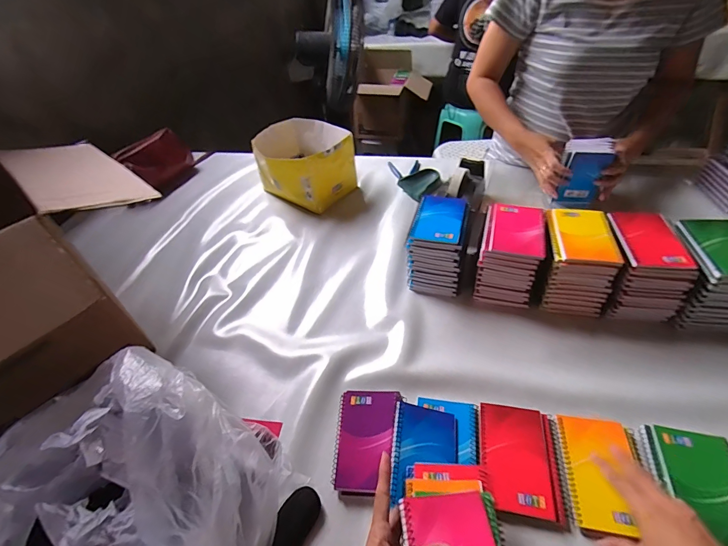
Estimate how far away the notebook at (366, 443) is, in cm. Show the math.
Endpoints: (372, 390), (360, 496)
Physical size ≈ 14.6 cm
Size in the image = √((372 − 360)² + (496 − 390)²) = 107 px
Focal length ≈ 360 px
Distance from the camera = focal length × physical size / size in the image = 360 × 14.6 / 107 = 49.1 cm
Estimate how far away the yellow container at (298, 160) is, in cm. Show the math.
Endpoints: (256, 165), (355, 165)
Physical size ≈ 25.7 cm
Size in the image = 355 − 256 = 99 px
Distance from the camera = focal length × physical size / size in the image = 360 × 25.7 / 99 = 93.5 cm
